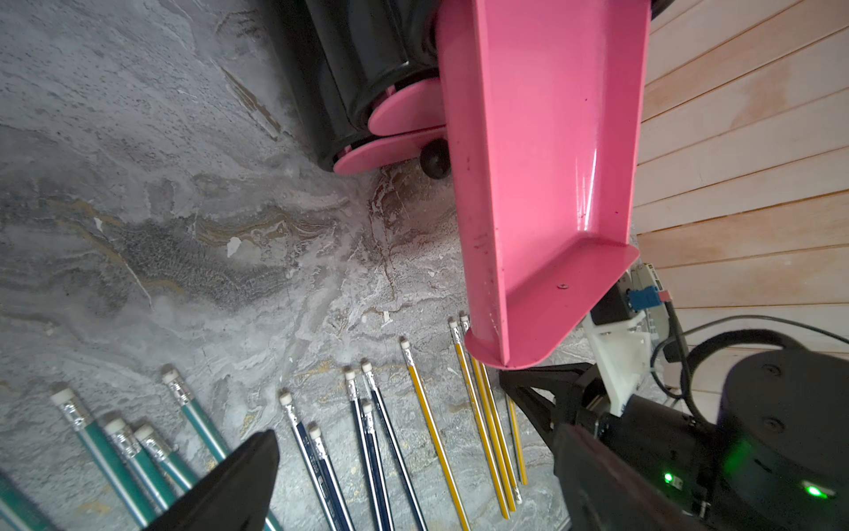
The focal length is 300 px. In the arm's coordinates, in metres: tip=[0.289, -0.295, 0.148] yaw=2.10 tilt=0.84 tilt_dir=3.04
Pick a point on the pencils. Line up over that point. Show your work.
Pencils: pixel (368, 436)
Where the gripper would land: (311, 378)
Offset right in the picture ≈ 0.042 m
Offset up in the picture ≈ -0.042 m
Picture right, in the arm's axes = (cos(yaw), sin(yaw)) = (cos(2.10), sin(2.10)) = (-0.505, 0.863)
Picture up, in the arm's axes = (-sin(yaw), cos(yaw)) = (-0.863, -0.505)
Move = offset right × picture right + offset up × picture up = 0.042 × (-0.505, 0.863) + (-0.042) × (-0.863, -0.505) = (0.015, 0.057) m
New position = tip + move = (0.289, -0.295) + (0.015, 0.057) = (0.304, -0.238) m
Distance to move = √(0.015² + 0.057²) = 0.059 m
Lined up before the move (within 0.02 m)? 0.059 ≥ 0.02, so no
